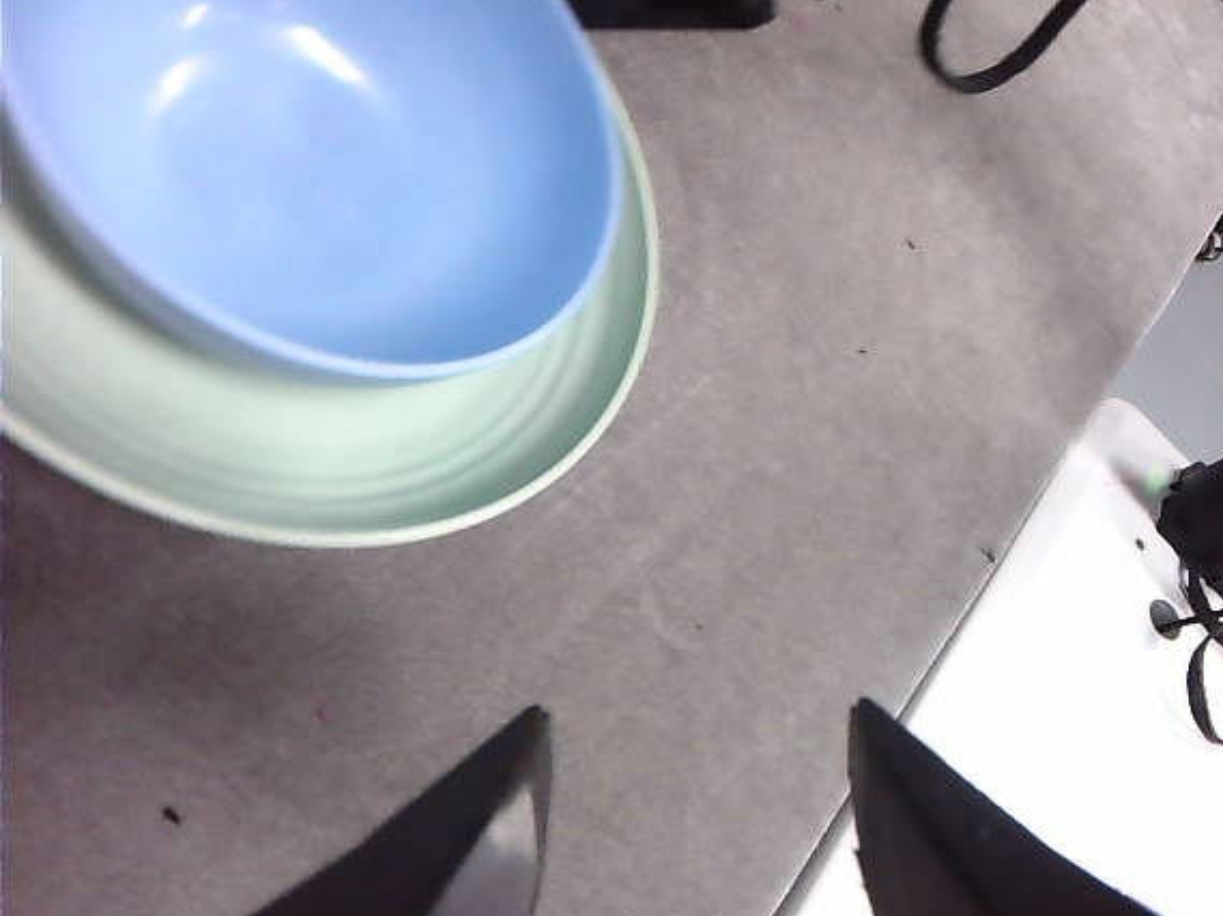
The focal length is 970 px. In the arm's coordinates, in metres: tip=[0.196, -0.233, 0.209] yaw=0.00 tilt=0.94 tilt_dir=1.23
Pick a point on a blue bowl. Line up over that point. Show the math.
Blue bowl: at (332, 175)
Spot straight below the gripper: (428, 904)
Error right in the picture ≈ -0.066 m
Error up in the picture ≈ 0.193 m
Picture right, in the arm's axes = (cos(yaw), sin(yaw)) = (cos(0.00), sin(0.00)) = (1.000, 0.000)
Picture up, in the arm's axes = (-sin(yaw), cos(yaw)) = (0.000, 1.000)
Move = error right × picture right + error up × picture up = -0.066 × (1.000, 0.000) + 0.193 × (0.000, 1.000) = (-0.066, 0.193) m
Goal = tip + move = (0.196, -0.233) + (-0.066, 0.193) = (0.130, -0.040) m
Distance to move = √((-0.066)² + 0.193²) = 0.204 m
Already lined up (within 0.02 m)? 0.204 ≥ 0.02, so no
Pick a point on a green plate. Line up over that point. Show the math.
Green plate: at (211, 444)
Spot straight below the gripper: (428, 904)
Error right in the picture ≈ -0.078 m
Error up in the picture ≈ 0.100 m
Picture right, in the arm's axes = (cos(yaw), sin(yaw)) = (cos(0.00), sin(0.00)) = (1.000, 0.000)
Picture up, in the arm's axes = (-sin(yaw), cos(yaw)) = (0.000, 1.000)
Move = error right × picture right + error up × picture up = -0.078 × (1.000, 0.000) + 0.100 × (0.000, 1.000) = (-0.078, 0.100) m
Goal = tip + move = (0.196, -0.233) + (-0.078, 0.100) = (0.118, -0.133) m
Distance to move = √((-0.078)² + 0.100²) = 0.127 m
Already lined up (within 0.02 m)? 0.127 ≥ 0.02, so no
